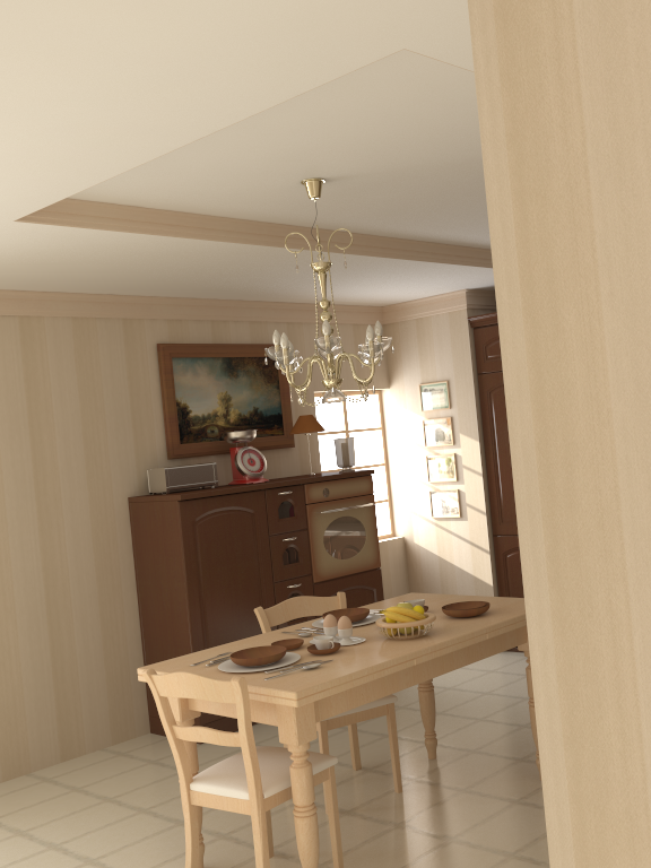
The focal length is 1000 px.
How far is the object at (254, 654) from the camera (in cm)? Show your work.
Opposite edges: (230, 659), (286, 653)
True size: about 20.4 cm
Size in pixels = sqrt((286 - 230)^2 + (659 - 653)^2) = 56 px
Distance = focal length * true size / size in pixels = 1000 * 20.4 / 56 = 364.3 cm
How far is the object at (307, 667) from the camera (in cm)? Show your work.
Opposite edges: (283, 670), (331, 662)
True size: about 17.0 cm
Size in pixels = sqrt((331 - 283)^2 + (670 - 662)^2) = 49 px
Distance = focal length * true size / size in pixels = 1000 * 17.0 / 49 = 346.9 cm
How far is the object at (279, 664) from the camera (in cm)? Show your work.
Opposite edges: (218, 669), (300, 658)
True size: about 29.9 cm
Size in pixels = sqrt((300 - 218)^2 + (669 - 658)^2) = 83 px
Distance = focal length * true size / size in pixels = 1000 * 29.9 / 83 = 360.2 cm
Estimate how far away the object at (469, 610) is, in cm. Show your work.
Opposite edges: (441, 609), (490, 606)
True size: about 20.3 cm
Size in pixels = sqrt((490 - 441)^2 + (609 - 606)^2) = 49 px
Distance = focal length * true size / size in pixels = 1000 * 20.3 / 49 = 414.3 cm
